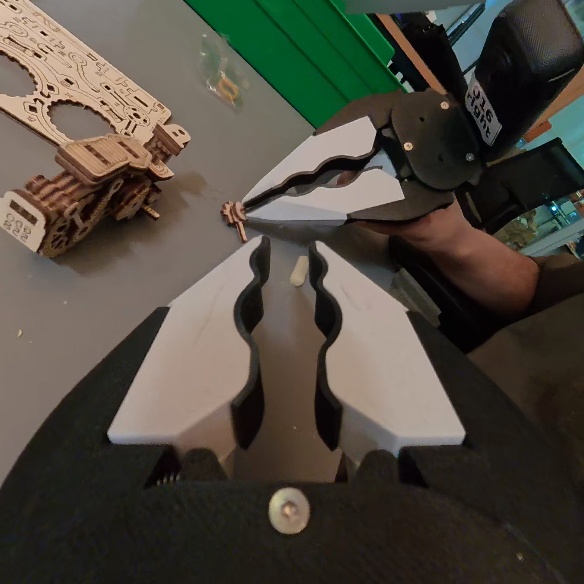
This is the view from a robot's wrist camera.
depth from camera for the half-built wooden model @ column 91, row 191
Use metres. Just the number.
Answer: 0.128
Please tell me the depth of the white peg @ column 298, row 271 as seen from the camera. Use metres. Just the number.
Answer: 0.242
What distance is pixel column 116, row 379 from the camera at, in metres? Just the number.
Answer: 0.076
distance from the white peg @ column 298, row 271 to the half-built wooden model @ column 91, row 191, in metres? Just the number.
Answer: 0.140
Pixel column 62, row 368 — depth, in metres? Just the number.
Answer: 0.129
